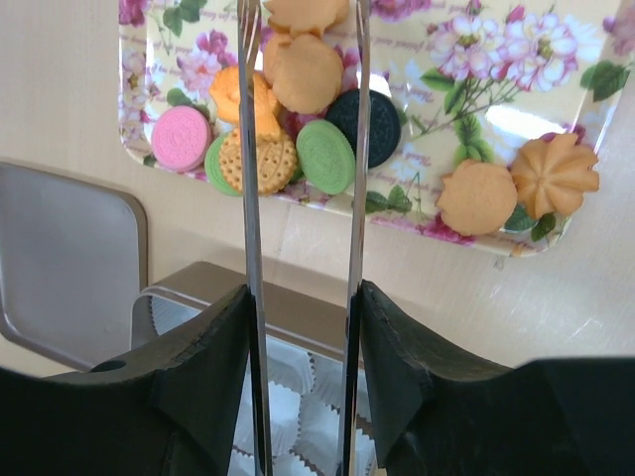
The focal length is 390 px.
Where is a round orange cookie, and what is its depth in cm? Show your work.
Position in the image: (477, 200)
Edges: (443, 190), (514, 208)
Size in the image = √((514 - 443)² + (208 - 190)²) = 73 px
Real size ≈ 3.7 cm
Depth = focal length × real size / size in the image = 390 × 3.7 / 73 = 19.8 cm
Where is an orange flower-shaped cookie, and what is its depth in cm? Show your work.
Position in the image: (552, 174)
Edges: (549, 141), (564, 214)
Size in the image = √((564 - 549)² + (214 - 141)²) = 75 px
Real size ≈ 3.8 cm
Depth = focal length × real size / size in the image = 390 × 3.8 / 75 = 19.8 cm
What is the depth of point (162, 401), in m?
0.06
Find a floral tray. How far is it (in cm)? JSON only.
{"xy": [483, 76], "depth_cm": 20.9}
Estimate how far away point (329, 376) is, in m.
0.28
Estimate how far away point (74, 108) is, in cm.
30.8
